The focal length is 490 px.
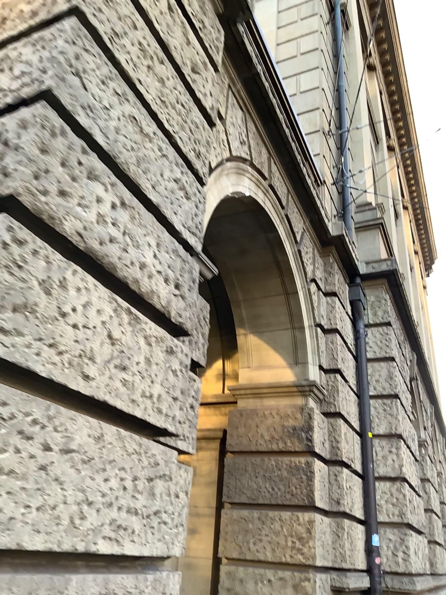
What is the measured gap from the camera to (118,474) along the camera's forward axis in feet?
6.22

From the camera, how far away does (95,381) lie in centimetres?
186

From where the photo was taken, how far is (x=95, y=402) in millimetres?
1916

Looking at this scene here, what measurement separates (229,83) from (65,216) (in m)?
2.98

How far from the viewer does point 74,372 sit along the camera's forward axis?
177 cm

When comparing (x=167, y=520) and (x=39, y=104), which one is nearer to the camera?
(x=39, y=104)

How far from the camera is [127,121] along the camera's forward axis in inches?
91.3

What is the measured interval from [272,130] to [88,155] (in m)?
3.24

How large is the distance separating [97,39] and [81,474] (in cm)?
183

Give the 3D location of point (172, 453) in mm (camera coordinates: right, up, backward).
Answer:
(-241, -777, -2373)

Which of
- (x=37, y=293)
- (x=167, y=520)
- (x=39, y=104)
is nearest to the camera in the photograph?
(x=37, y=293)

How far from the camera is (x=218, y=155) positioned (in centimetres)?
372

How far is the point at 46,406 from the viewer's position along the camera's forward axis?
5.31 ft

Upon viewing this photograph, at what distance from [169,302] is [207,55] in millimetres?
1977

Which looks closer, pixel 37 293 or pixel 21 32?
pixel 37 293

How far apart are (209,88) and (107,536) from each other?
9.25 feet

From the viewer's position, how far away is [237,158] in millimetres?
4234

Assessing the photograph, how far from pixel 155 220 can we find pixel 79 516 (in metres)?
1.35

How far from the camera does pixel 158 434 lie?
7.81ft

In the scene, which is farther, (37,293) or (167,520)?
(167,520)

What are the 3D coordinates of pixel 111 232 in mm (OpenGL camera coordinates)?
(-458, 244, -2047)

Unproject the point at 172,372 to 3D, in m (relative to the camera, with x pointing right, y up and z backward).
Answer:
(-0.25, -0.40, -2.43)

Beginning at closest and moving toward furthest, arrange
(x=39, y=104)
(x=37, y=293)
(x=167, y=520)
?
(x=37, y=293) < (x=39, y=104) < (x=167, y=520)
